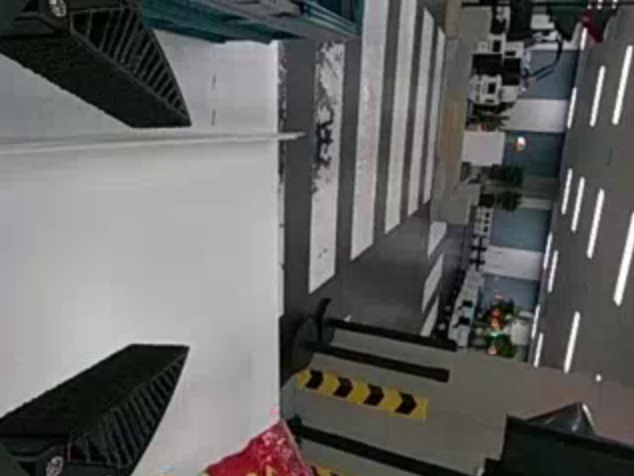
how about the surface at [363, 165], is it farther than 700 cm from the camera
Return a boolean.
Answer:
false
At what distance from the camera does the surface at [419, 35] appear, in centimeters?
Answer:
429.3 cm
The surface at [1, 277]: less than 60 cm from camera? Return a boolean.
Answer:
true
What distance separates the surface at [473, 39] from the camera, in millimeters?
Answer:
5915 mm
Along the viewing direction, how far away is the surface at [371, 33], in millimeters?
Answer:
3027 mm
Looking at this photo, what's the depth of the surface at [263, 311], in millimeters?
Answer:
632 mm
